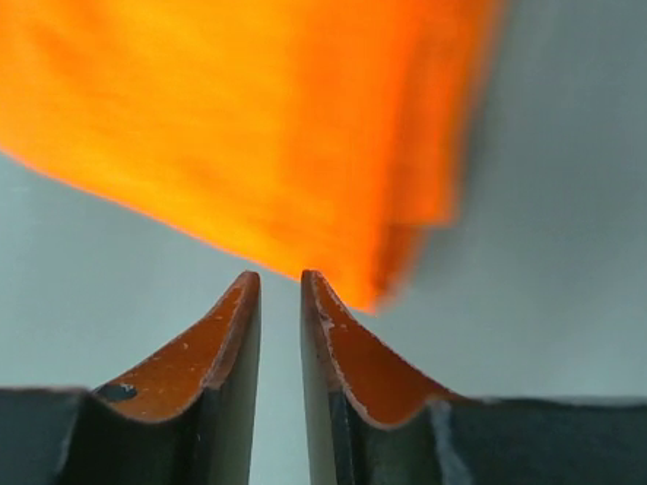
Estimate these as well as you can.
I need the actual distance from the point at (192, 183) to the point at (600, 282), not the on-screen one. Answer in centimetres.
Around 13.9 centimetres.
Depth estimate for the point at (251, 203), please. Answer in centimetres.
Roughly 19.8 centimetres from the viewpoint.
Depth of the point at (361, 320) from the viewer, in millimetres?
The depth is 225 millimetres.
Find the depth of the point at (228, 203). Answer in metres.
About 0.202 metres from the camera.
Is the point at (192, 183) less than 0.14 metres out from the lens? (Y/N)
N.
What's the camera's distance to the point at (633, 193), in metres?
It's 0.166 metres away.
